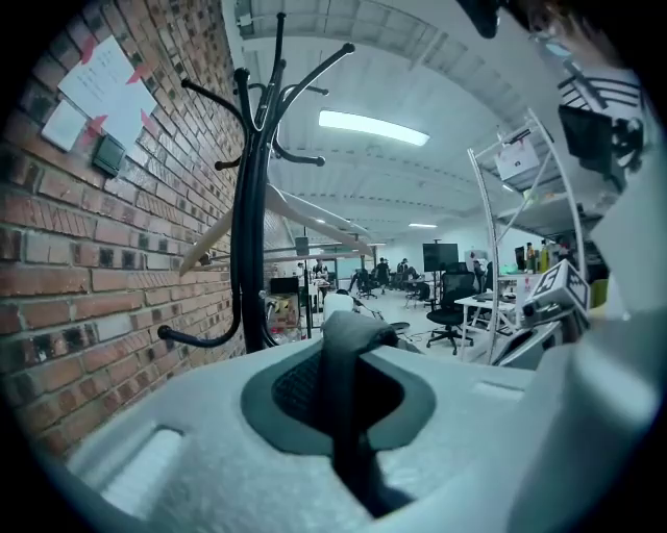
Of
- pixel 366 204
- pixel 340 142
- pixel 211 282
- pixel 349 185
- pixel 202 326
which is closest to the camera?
pixel 202 326

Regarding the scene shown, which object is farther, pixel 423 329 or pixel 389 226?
pixel 389 226

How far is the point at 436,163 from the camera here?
2.13 meters

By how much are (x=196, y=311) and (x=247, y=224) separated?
2.206ft

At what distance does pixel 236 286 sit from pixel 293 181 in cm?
317.1

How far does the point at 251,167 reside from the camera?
0.683ft

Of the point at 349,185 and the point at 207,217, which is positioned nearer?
the point at 207,217

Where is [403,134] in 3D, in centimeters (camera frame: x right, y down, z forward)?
(69.8, -130.7, 122.4)

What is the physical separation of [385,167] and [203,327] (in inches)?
111.85

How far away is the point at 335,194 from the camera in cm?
343.1

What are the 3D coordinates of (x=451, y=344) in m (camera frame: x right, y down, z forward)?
(1.606, 1.074, 1.717)

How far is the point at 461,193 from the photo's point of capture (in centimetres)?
290.6

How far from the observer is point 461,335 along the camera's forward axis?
66.95 inches

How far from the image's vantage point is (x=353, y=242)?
316 millimetres

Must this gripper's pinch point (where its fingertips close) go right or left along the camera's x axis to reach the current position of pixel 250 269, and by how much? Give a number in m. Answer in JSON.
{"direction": "left", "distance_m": 0.126}

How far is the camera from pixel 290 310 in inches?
62.72

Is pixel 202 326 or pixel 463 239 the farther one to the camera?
pixel 463 239

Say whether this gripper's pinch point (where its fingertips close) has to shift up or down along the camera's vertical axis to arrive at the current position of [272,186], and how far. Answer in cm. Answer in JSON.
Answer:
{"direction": "up", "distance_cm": 19.8}

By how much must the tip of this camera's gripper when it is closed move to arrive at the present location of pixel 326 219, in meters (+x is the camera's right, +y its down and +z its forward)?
(-0.022, -0.145, 0.194)

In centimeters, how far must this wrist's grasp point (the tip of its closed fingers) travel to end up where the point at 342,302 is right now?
177.2

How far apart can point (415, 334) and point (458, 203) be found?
3.72 meters

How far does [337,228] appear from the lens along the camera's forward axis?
0.31 metres

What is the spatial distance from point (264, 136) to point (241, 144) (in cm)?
118.2

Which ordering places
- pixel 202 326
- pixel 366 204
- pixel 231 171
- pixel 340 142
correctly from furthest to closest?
pixel 366 204 > pixel 340 142 > pixel 231 171 > pixel 202 326

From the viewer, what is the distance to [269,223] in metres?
2.11

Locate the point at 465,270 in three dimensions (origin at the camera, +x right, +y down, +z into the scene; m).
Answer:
(1.863, 0.066, 1.851)

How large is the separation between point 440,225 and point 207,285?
16.622 feet
